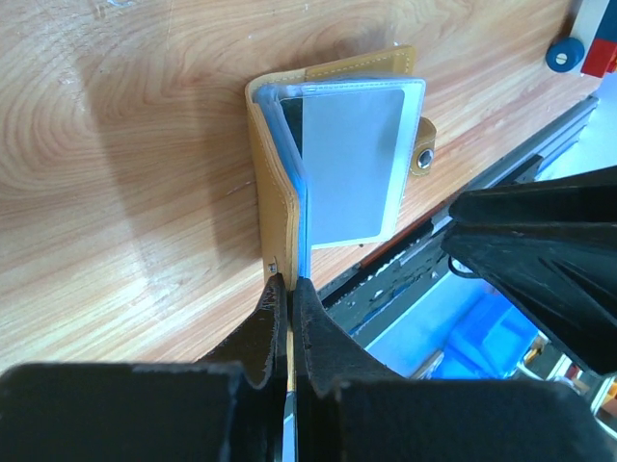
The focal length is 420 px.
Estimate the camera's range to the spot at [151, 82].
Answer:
roughly 5.2 inches
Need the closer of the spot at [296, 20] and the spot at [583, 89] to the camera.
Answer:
the spot at [296, 20]
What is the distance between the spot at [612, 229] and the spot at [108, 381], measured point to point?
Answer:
roughly 6.3 inches
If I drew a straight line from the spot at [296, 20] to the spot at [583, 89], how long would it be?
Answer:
roughly 21.1 inches
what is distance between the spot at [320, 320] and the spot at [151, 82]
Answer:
roughly 3.7 inches
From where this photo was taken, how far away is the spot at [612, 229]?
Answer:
roughly 5.6 inches
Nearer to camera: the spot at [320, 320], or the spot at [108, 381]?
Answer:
the spot at [108, 381]
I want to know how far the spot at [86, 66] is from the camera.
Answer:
roughly 4.6 inches
